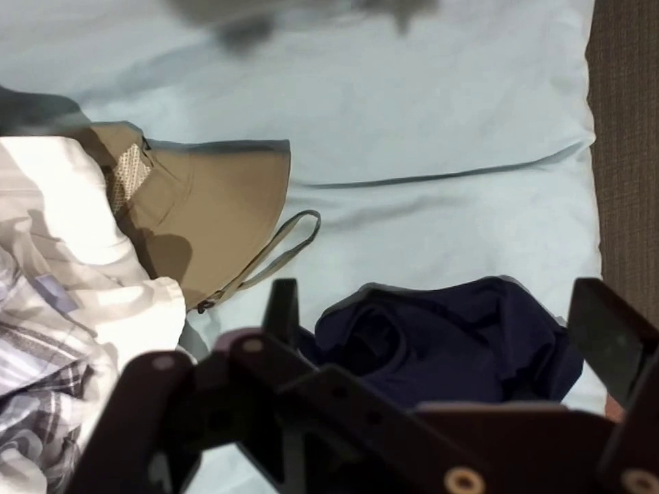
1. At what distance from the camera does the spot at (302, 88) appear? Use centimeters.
42.1 centimeters
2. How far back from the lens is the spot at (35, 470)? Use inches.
12.0 inches
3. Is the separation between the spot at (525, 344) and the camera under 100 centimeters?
Yes
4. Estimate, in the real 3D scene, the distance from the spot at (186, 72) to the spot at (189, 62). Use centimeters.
0.8 centimeters
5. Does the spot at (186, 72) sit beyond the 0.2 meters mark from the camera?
Yes
